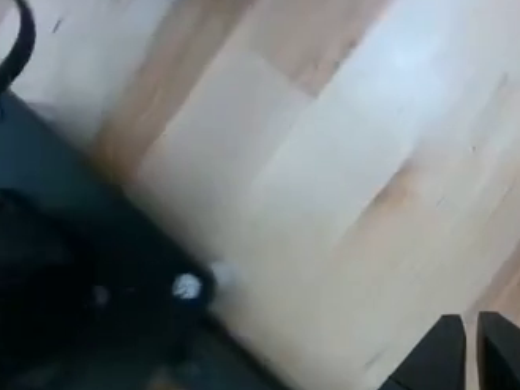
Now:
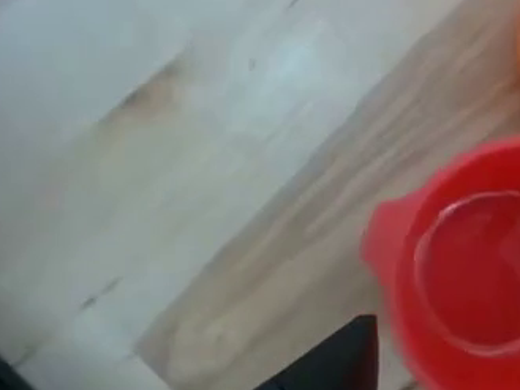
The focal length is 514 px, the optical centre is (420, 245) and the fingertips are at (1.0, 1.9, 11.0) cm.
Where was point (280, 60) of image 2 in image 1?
[497, 141]
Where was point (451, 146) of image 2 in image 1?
out of view
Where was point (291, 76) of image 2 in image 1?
[509, 151]
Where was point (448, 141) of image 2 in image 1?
out of view
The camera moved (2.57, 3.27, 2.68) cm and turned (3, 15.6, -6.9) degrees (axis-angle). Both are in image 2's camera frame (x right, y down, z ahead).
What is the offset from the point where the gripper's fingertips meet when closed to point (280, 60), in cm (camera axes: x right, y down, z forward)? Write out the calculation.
Same point in image 1: (497, 141)
Lens distortion: small
Corrected for the turn = (497, 141) rotated by (-3, -15.6, 6.9) degrees = (367, 171)
Shift in y = 171 - 60 = 111 px
Pixels from centre = 171 - 245 = -74 px
Depth = (focal length * move down - pixels from centre * move ahead) / shift = (514 * 3.27 - (-74) * 2.68) / 111 = (1680.78 - (-198.32)) / 111 = 1879.1 / 111 = 16.9 cm
Right of the camera = (x - centre x) * depth / focal length = (280 - 420) * 16.9 / 514 = -4.6 cm
Down from the camera = (y - centre y) * depth / focal length = (60 - 245) * 16.9 / 514 = -6.1 cm
Offset = (right, down, depth) - fingertips = (-4.6, -6.1, 16.9) - (1.0, 1.9, 11.0) = (-5.6, -8.0, 5.9) cm
Between the fingers? no
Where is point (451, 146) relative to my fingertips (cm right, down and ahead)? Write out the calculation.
Same point in image 1: out of view, so can't triangulate
Depth by eye ≈ 18.1 cm
Right of the camera = (x - centre x) * depth / focal length = (451 - 420) * 18.1 / 514 = 1.1 cm
Down from the camera = (y - centre y) * depth / focal length = (146 - 245) * 18.1 / 514 = -3.5 cm
Offset = (right, down, depth) - fingertips = (1.1, -3.5, 18.1) - (1.0, 1.9, 11.0) = (0.1, -5.4, 7.1) cm
Between the fingers? no
